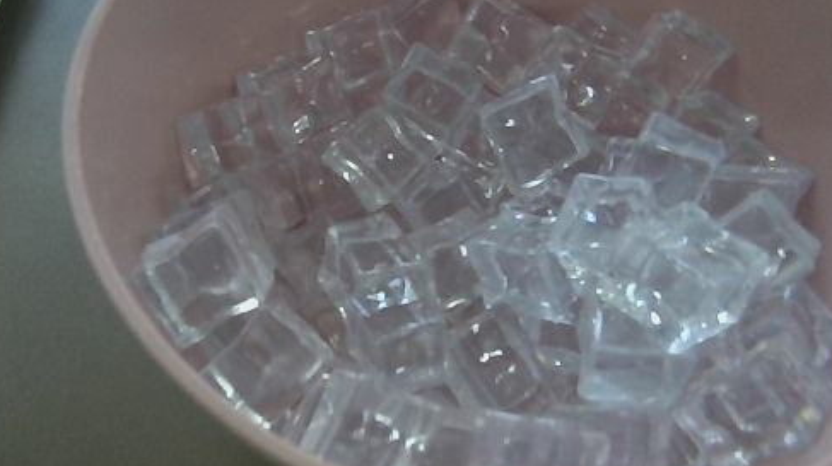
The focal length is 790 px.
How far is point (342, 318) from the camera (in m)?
0.20
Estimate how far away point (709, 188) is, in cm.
21.9
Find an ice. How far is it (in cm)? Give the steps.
Pixel: (677, 55)
Endpoints: (643, 31), (710, 76)
Apparent size = sqrt((710 - 643)^2 + (76 - 31)^2) = 81 px
Actual size ≈ 2.4 cm
Distance = focal length * actual size / apparent size = 790 * 2.4 / 81 = 23.4 cm
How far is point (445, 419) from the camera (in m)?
0.17
